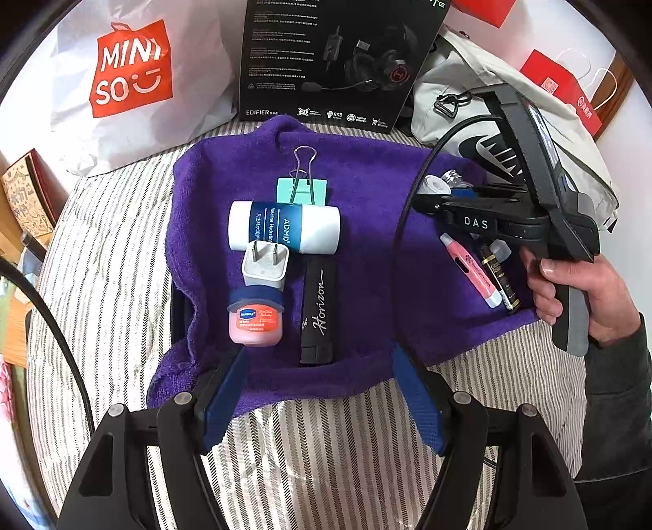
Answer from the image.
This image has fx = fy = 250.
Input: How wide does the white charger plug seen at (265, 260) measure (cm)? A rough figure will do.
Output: About 3 centimeters
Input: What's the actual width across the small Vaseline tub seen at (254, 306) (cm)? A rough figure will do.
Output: About 3 centimeters
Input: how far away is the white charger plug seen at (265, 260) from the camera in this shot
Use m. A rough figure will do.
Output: About 0.15 meters
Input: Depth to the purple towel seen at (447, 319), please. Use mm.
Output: About 190 millimeters
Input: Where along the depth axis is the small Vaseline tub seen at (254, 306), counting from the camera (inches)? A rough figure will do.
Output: About 6 inches
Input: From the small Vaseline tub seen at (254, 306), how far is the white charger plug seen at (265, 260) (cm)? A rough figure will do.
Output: About 3 centimeters
